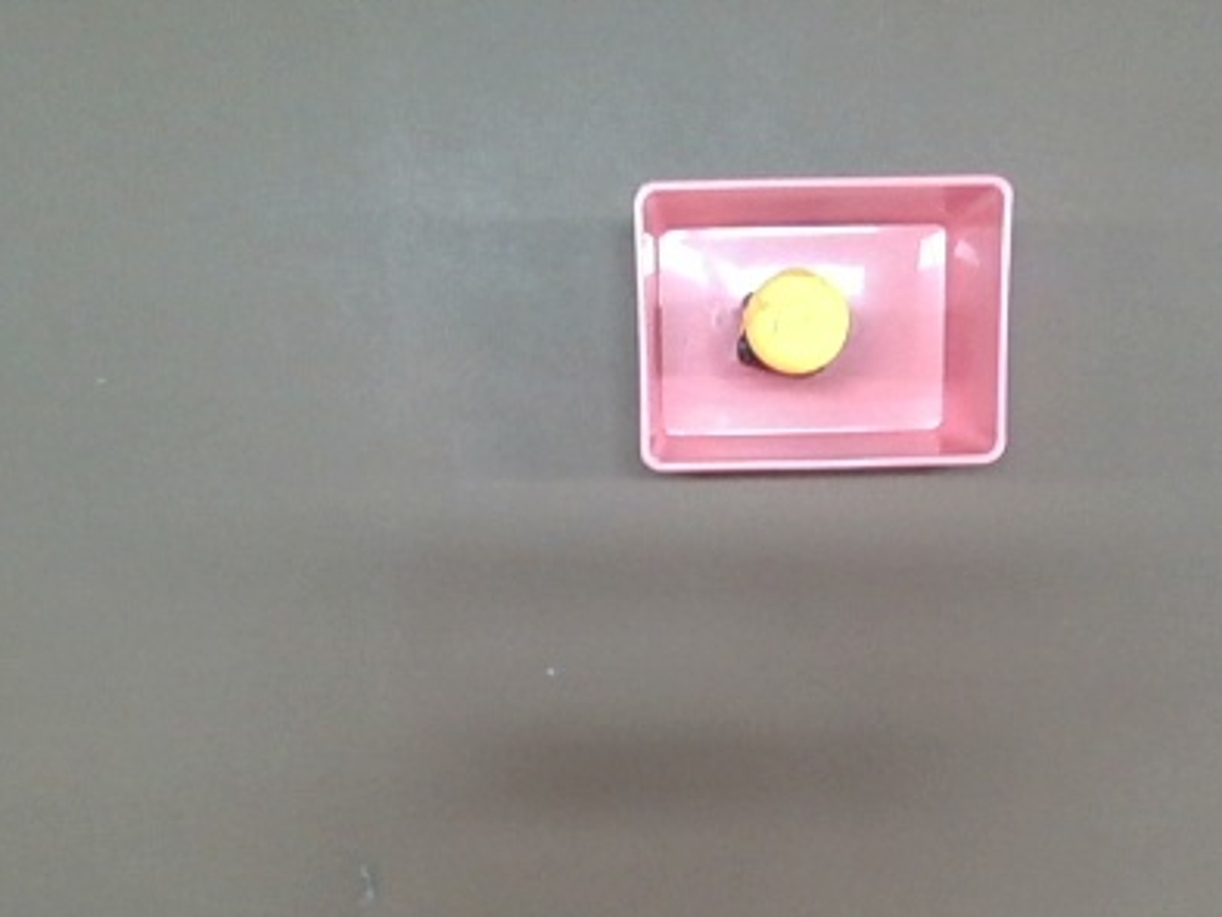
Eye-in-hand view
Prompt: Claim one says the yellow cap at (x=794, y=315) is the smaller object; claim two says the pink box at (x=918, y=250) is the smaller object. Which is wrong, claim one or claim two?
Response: Claim two

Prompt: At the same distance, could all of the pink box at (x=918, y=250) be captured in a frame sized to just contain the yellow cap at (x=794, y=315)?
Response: No

